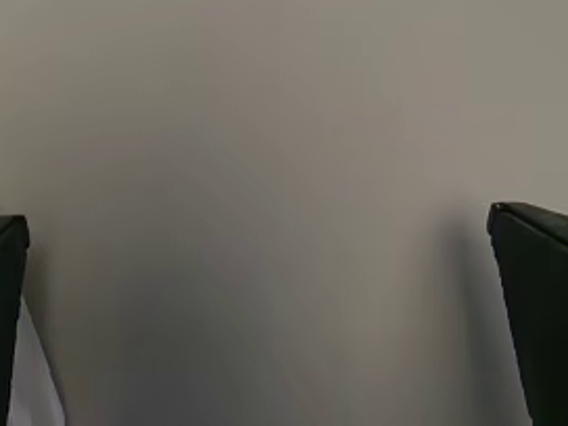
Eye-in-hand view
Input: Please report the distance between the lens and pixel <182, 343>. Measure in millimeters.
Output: 133
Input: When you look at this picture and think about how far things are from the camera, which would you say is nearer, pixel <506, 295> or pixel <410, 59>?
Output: pixel <506, 295>
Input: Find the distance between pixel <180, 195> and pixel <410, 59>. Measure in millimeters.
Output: 46
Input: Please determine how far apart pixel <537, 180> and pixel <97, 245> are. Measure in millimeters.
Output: 74
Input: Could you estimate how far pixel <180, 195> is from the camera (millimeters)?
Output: 139
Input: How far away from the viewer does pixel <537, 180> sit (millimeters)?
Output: 141
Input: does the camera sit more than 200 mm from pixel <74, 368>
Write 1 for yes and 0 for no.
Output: 0
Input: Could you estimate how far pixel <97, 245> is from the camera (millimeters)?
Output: 138
